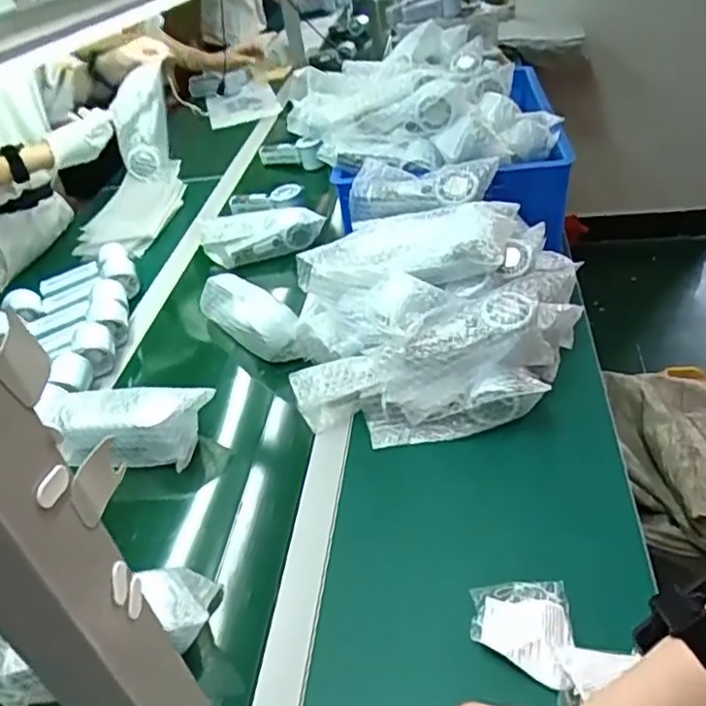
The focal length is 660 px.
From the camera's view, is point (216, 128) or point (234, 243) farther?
point (216, 128)

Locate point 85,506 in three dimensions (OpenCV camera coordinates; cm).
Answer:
(-10.4, 6.0, 25.5)

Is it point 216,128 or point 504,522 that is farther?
point 216,128

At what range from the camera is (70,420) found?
0.75m

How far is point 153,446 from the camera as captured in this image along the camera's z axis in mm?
752

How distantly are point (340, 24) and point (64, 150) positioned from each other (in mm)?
1512

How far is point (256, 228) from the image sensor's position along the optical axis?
3.509 ft

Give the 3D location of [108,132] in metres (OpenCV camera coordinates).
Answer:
(-0.391, -0.353, 1.048)

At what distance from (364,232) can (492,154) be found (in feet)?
0.70

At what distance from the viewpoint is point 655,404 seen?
3.667 ft

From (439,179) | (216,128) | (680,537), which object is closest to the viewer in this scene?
(439,179)

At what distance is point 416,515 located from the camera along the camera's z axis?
0.73 m

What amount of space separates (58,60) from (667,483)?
1.29m

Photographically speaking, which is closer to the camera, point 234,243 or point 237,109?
point 234,243

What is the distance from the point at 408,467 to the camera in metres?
0.74

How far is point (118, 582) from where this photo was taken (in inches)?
10.87

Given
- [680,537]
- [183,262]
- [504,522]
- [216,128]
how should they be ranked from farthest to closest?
[216,128] > [183,262] > [680,537] > [504,522]

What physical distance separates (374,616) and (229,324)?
0.44 m

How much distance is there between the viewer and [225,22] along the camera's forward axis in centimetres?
248.4

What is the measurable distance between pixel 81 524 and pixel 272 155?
124.2cm

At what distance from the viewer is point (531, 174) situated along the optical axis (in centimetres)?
90.3

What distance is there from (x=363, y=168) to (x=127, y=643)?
766 millimetres

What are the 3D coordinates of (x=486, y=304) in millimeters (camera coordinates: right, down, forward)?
(149, -54, 731)
